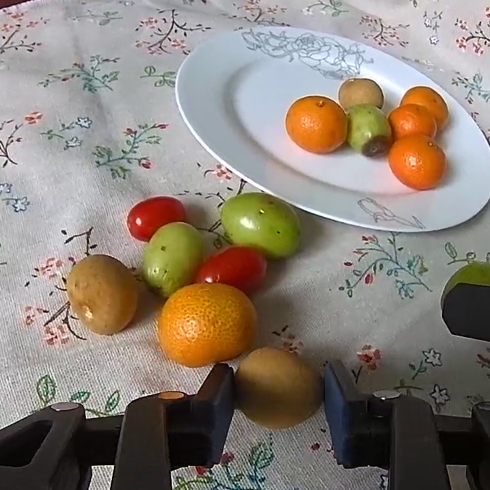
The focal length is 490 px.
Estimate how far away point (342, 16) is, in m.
0.392
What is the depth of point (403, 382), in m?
0.190
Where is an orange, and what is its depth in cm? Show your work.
Location: (207, 323)
Edge pixels: (157, 333), (256, 313)
Span in pixels = √((256 − 157)² + (333 − 313)²) = 101 px
Actual span ≈ 3.5 cm
Depth = focal length × actual span ÷ span in pixels = 490 × 3.5 ÷ 101 = 17.0 cm
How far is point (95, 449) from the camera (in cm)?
9.1
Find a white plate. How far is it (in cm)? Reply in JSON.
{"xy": [240, 82], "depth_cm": 29.0}
